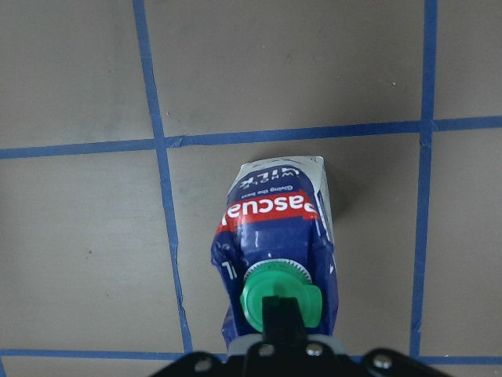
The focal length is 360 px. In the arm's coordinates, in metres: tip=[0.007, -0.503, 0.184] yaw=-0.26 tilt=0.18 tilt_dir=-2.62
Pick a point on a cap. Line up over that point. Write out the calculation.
Cap: pixel (279, 294)
Going straight down, the gripper lands at: (291, 206)
Offset right in the image ≈ 0.000 m
Offset up in the image ≈ 0.016 m (measured parallel to the ground, though from here the point appears below the landing spot)
Image right, in the arm's axes = (cos(yaw), sin(yaw)) = (cos(-0.26), sin(-0.26)) = (0.966, -0.257)
Image up, in the arm's axes = (-sin(yaw), cos(yaw)) = (0.257, 0.966)
Move = offset right × image right + offset up × image up = 0.000 × (0.966, -0.257) + 0.016 × (0.257, 0.966) = (0.004, 0.015) m
Goal = tip + move = (0.007, -0.503) + (0.004, 0.015) = (0.011, -0.488) m
Length of the move = √(0.004² + 0.015²) = 0.016 m
Lined up already (within 0.02 m)? 0.016 < 0.02, so yes
